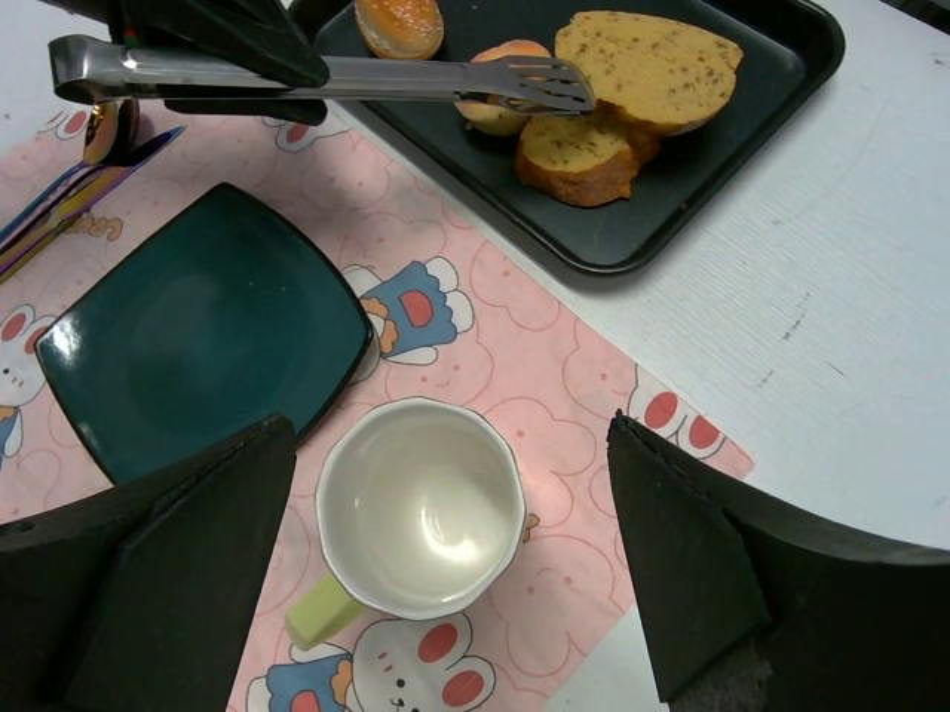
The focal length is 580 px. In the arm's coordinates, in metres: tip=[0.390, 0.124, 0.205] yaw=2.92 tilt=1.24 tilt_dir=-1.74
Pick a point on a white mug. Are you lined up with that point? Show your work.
White mug: at (420, 496)
Spot straight below the gripper: (505, 506)
Error right in the image ≈ -0.046 m
Error up in the image ≈ 0.005 m
Image right, in the arm's axes = (cos(yaw), sin(yaw)) = (cos(2.92), sin(2.92)) = (-0.976, 0.220)
Image up, in the arm's axes = (-sin(yaw), cos(yaw)) = (-0.220, -0.976)
Move = error right × image right + error up × image up = -0.046 × (-0.976, 0.220) + 0.005 × (-0.220, -0.976) = (0.044, -0.015) m
Goal = tip + move = (0.390, 0.124) + (0.044, -0.015) = (0.434, 0.109) m
Length of the move = √(0.044² + (-0.015)²) = 0.046 m
Lined up (within 0.02 m)? 0.046 ≥ 0.02, so no
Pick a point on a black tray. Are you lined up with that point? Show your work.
Black tray: at (790, 40)
Spot straight below the gripper: (505, 506)
Error right in the image ≈ 0.192 m
Error up in the image ≈ 0.299 m
Image right, in the arm's axes = (cos(yaw), sin(yaw)) = (cos(2.92), sin(2.92)) = (-0.976, 0.220)
Image up, in the arm's axes = (-sin(yaw), cos(yaw)) = (-0.220, -0.976)
Move = error right × image right + error up × image up = 0.192 × (-0.976, 0.220) + 0.299 × (-0.220, -0.976) = (-0.253, -0.250) m
Goal = tip + move = (0.390, 0.124) + (-0.253, -0.250) = (0.137, -0.126) m
Length of the move = √((-0.253)² + (-0.250)²) = 0.356 m
Lined up (within 0.02 m)? 0.356 ≥ 0.02, so no
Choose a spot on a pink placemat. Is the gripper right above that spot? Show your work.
Pink placemat: at (506, 355)
Spot straight below the gripper: (505, 506)
Error right in the image ≈ 0.000 m
Error up in the image ≈ 0.090 m
Image right, in the arm's axes = (cos(yaw), sin(yaw)) = (cos(2.92), sin(2.92)) = (-0.976, 0.220)
Image up, in the arm's axes = (-sin(yaw), cos(yaw)) = (-0.220, -0.976)
Move = error right × image right + error up × image up = 0.000 × (-0.976, 0.220) + 0.090 × (-0.220, -0.976) = (-0.020, -0.088) m
Goal = tip + move = (0.390, 0.124) + (-0.020, -0.088) = (0.370, 0.036) m
Length of the move = √((-0.020)² + (-0.088)²) = 0.090 m
Lined up (within 0.02 m)? 0.090 ≥ 0.02, so no
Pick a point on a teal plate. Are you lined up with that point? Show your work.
Teal plate: at (226, 325)
Spot straight below the gripper: (505, 506)
Error right in the image ≈ -0.178 m
Error up in the image ≈ 0.113 m
Image right, in the arm's axes = (cos(yaw), sin(yaw)) = (cos(2.92), sin(2.92)) = (-0.976, 0.220)
Image up, in the arm's axes = (-sin(yaw), cos(yaw)) = (-0.220, -0.976)
Move = error right × image right + error up × image up = -0.178 × (-0.976, 0.220) + 0.113 × (-0.220, -0.976) = (0.149, -0.149) m
Goal = tip + move = (0.390, 0.124) + (0.149, -0.149) = (0.539, -0.025) m
Length of the move = √(0.149² + (-0.149)²) = 0.211 m
Lined up (within 0.02 m)? 0.211 ≥ 0.02, so no
